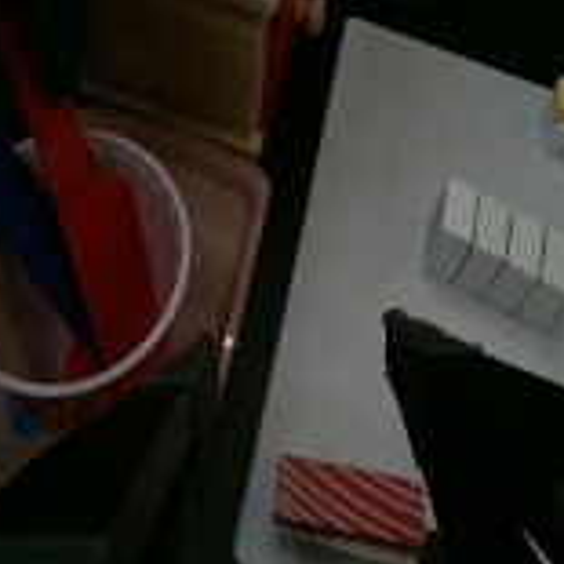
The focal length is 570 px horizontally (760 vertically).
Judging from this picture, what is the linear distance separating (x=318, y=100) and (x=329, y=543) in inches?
10.35

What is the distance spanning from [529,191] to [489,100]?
75 millimetres

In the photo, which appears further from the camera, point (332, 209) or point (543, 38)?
point (543, 38)

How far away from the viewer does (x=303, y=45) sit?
0.473 m

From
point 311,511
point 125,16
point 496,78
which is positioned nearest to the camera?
point 311,511

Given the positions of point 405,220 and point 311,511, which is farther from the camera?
point 405,220

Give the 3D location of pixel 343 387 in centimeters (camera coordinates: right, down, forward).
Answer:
(3.8, 4.8, 35.0)

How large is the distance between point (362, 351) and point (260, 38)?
0.525 feet

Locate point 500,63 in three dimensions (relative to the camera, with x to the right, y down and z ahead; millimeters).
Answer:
(194, -146, 499)

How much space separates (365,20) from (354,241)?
7.29 inches

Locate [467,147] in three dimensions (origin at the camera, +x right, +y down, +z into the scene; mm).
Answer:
(148, -81, 450)

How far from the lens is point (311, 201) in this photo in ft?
1.327

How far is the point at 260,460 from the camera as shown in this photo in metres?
0.325

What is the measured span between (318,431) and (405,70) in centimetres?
25.7

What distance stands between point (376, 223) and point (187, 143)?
0.464 feet

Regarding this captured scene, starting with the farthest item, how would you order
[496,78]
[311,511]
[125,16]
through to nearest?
[496,78] > [125,16] > [311,511]

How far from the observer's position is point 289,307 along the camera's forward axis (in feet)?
1.206

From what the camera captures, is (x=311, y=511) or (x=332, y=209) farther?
(x=332, y=209)

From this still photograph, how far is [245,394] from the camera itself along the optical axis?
0.340m

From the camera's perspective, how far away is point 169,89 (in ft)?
1.303

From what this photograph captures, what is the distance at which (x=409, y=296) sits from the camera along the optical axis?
1.260ft

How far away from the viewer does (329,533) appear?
0.283 m

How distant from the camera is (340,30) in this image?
487 mm
